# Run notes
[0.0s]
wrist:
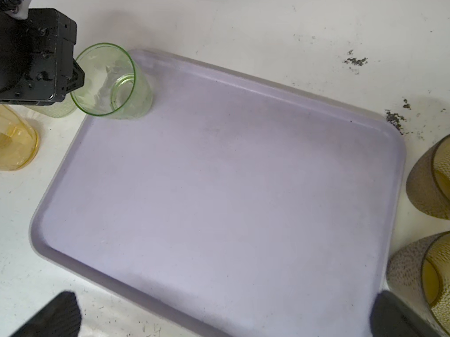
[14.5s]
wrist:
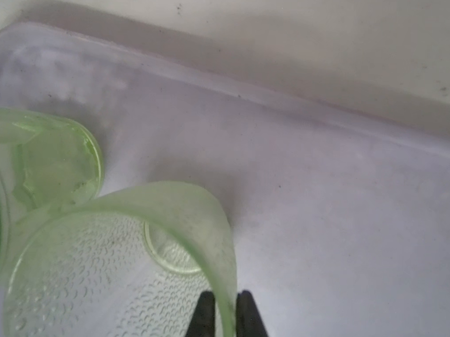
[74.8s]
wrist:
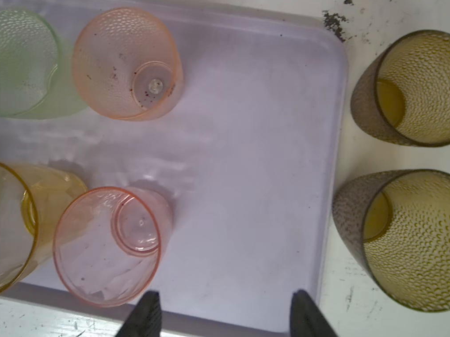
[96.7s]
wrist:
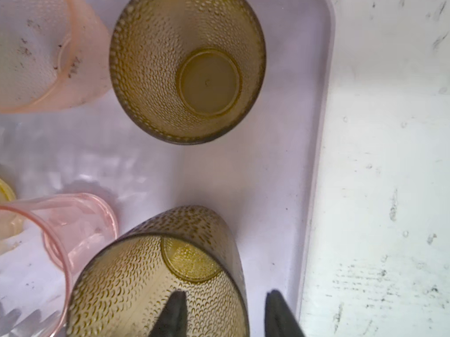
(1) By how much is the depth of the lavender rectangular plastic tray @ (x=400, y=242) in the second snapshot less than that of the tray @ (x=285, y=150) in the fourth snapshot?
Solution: 6.1cm
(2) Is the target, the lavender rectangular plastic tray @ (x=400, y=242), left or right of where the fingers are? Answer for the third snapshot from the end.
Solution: Right
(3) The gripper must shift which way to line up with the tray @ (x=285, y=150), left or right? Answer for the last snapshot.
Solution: Right
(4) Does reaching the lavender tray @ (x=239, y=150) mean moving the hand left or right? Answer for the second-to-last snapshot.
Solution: Right
